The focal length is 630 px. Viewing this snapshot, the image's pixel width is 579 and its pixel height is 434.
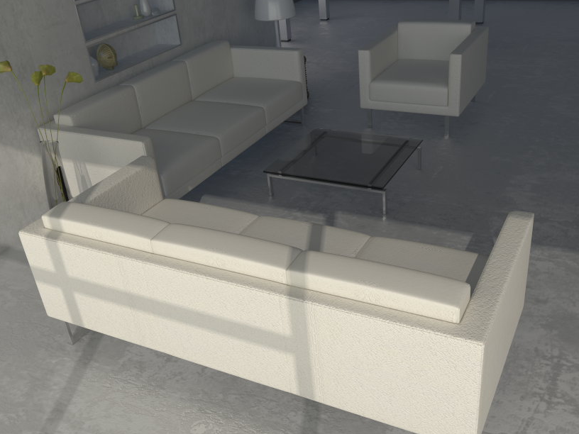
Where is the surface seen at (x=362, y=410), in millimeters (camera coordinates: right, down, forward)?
(246, 650, 2097)

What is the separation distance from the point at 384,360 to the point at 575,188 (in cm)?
231

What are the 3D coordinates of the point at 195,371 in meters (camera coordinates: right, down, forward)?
(-0.39, 0.64, 2.61)

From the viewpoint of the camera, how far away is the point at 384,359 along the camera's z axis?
194 centimetres

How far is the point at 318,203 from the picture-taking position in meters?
3.81

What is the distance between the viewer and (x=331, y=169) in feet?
12.3

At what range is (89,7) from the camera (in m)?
4.21

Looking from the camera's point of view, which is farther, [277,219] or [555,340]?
[277,219]

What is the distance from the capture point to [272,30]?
5.91 metres

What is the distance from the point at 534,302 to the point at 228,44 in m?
3.15

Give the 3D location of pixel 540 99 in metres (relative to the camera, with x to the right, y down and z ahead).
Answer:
(2.00, -0.93, 5.00)

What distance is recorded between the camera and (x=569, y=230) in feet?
10.8

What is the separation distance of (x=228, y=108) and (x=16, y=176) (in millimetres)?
1439

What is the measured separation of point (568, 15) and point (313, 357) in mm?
6715

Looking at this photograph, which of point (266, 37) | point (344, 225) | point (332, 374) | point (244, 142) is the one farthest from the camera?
point (266, 37)

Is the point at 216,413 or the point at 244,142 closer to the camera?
the point at 216,413

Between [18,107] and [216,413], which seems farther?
[18,107]

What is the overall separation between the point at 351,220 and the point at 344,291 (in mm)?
1640

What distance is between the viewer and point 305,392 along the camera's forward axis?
2.19m

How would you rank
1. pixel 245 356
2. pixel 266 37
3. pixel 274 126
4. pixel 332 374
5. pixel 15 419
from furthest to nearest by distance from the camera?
pixel 266 37 > pixel 274 126 > pixel 15 419 > pixel 245 356 > pixel 332 374

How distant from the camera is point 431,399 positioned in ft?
6.31

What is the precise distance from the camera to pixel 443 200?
3.70 meters

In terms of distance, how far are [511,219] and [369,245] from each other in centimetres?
60
